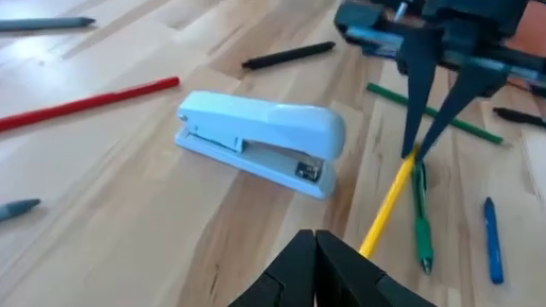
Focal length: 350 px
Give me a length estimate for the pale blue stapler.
110 millimetres
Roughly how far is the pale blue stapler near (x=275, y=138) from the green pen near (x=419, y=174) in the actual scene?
139 millimetres
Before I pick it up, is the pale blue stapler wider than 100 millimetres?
Nope
